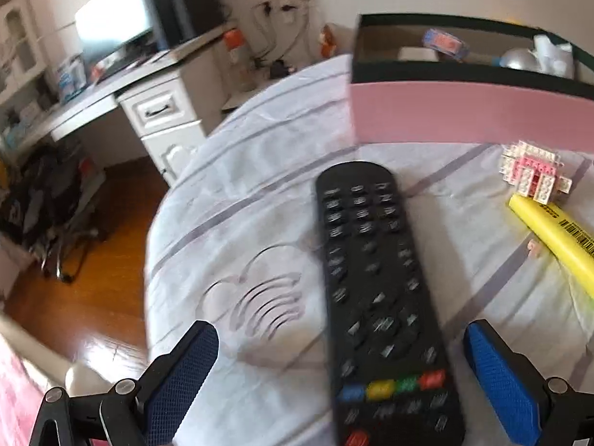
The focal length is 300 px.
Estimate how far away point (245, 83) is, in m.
1.006
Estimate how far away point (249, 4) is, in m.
0.947
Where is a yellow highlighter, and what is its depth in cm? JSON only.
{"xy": [568, 241], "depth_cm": 11.1}
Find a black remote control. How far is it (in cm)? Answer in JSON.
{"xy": [394, 396], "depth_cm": 8.8}
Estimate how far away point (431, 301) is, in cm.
10.9
